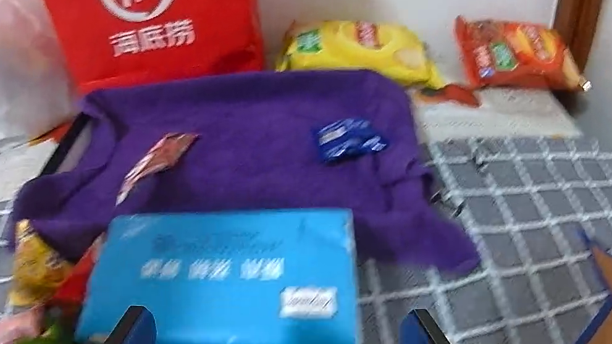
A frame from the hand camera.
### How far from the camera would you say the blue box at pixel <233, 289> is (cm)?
around 19.1cm

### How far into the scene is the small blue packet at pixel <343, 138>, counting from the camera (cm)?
around 32.0cm

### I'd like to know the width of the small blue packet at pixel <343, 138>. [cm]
around 5.2cm

